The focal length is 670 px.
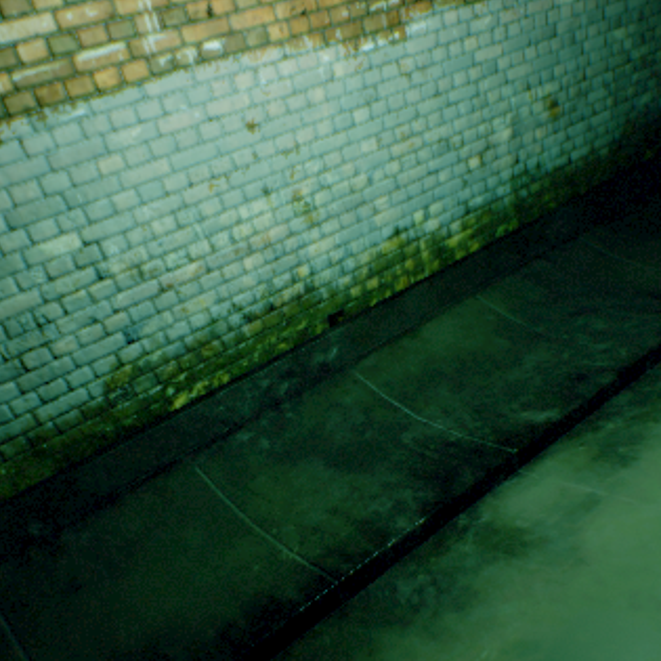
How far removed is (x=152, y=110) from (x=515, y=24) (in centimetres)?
297

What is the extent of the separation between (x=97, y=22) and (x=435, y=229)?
8.35 feet

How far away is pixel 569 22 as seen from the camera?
19.1 feet

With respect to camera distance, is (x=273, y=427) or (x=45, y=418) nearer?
(x=45, y=418)

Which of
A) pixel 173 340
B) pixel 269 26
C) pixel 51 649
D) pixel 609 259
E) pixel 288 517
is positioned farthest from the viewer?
pixel 609 259

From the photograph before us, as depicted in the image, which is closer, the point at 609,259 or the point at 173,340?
the point at 173,340

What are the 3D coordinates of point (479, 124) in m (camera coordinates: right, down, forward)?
(1.07, -1.42, 5.32)

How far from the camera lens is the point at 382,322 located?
4744 mm

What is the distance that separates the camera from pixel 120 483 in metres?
3.65

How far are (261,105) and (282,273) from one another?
944 millimetres

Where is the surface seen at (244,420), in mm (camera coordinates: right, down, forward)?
(-538, 578, 4117)

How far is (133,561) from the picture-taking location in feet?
10.6

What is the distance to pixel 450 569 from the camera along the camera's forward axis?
116 inches

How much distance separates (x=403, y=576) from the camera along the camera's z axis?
2.98 metres

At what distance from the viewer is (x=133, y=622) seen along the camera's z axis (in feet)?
9.56

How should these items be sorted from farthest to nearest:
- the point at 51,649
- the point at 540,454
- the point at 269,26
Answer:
1. the point at 269,26
2. the point at 540,454
3. the point at 51,649

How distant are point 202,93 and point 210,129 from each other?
7.0 inches

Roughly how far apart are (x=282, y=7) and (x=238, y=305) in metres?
1.67

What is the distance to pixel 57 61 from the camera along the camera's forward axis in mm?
3524

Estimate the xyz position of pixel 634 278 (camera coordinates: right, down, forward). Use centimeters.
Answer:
(228, -34, 532)

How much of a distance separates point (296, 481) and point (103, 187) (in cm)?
186

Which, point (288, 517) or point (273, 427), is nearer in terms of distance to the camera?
point (288, 517)

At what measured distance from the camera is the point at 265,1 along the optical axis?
4.19 m
